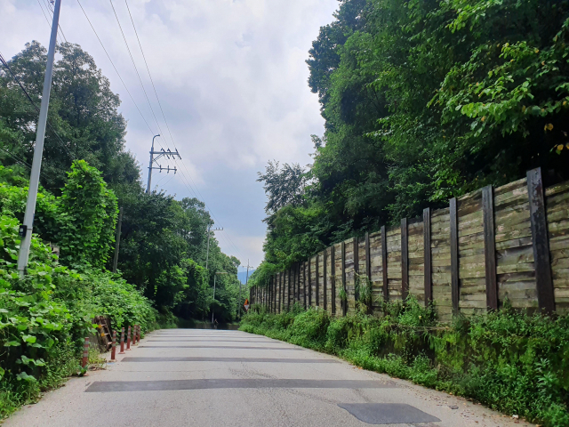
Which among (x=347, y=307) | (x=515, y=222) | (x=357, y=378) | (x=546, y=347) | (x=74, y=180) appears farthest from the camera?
(x=74, y=180)

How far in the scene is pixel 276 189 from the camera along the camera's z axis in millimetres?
30047

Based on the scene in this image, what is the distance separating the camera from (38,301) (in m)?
7.28

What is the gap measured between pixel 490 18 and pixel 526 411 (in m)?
5.91

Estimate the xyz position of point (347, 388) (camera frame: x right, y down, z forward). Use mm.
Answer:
(1089, 3034, 7168)

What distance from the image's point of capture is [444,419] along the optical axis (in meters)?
5.29

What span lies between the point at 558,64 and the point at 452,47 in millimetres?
2060

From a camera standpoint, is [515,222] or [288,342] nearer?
[515,222]

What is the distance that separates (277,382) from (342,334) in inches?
218

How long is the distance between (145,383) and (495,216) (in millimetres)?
6778

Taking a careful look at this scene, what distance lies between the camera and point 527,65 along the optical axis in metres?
6.30

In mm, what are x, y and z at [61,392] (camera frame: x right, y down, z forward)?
(-3518, 2830, 6520)

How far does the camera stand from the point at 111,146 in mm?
32906

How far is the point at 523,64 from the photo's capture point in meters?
6.33

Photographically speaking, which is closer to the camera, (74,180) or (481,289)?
(481,289)

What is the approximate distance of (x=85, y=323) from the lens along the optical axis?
866 cm

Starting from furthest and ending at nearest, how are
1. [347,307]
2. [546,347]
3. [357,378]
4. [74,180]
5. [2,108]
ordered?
[2,108]
[74,180]
[347,307]
[357,378]
[546,347]

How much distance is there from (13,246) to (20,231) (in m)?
0.71

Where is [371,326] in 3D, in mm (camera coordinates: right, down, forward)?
(2253, 2923, 10727)

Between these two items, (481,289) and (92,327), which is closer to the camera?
(481,289)

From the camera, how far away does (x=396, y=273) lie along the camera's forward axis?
10758 millimetres

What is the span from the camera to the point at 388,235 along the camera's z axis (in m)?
11.3

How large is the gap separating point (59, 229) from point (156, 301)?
27.7m
